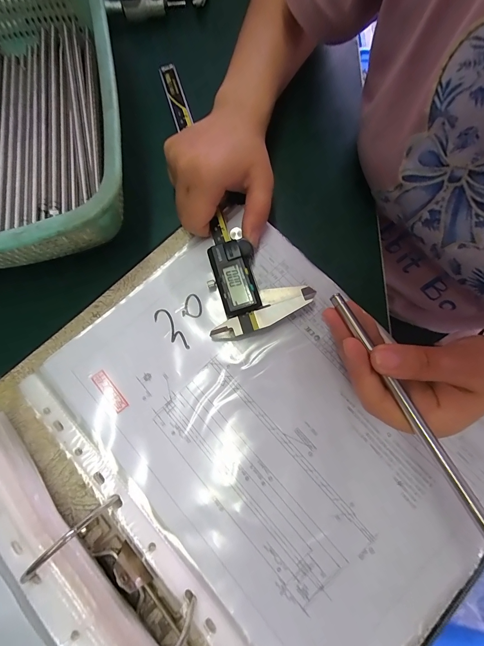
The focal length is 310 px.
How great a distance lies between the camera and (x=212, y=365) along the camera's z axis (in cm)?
24.1

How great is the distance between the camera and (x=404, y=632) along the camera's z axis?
199 mm

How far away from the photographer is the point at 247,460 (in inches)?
8.83

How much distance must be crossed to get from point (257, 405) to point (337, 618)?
0.14 m

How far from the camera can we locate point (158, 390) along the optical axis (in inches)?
9.37

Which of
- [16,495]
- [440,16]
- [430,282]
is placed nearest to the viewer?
[440,16]

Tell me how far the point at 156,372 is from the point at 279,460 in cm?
11.3

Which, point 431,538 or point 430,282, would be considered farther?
point 430,282

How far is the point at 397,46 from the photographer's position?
0.650ft

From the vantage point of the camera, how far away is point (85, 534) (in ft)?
0.74

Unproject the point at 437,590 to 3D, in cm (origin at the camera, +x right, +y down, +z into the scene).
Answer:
(12.9, 17.6, 20.3)

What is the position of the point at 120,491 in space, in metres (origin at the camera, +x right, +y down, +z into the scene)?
(-0.085, 0.119, 0.218)

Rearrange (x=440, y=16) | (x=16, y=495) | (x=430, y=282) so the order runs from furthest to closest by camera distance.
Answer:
(x=430, y=282) > (x=16, y=495) > (x=440, y=16)

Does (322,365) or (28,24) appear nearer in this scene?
(322,365)

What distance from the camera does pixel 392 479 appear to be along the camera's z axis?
0.22 metres

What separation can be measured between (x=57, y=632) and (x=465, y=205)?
14.37 inches

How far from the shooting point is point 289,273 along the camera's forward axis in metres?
0.26

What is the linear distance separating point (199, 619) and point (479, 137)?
0.35 meters

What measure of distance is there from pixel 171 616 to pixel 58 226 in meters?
0.27

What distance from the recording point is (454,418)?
0.575 ft

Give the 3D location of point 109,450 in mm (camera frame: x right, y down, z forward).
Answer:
(-97, 93, 227)

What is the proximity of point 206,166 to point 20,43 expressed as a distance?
279 millimetres

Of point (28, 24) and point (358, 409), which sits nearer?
point (358, 409)
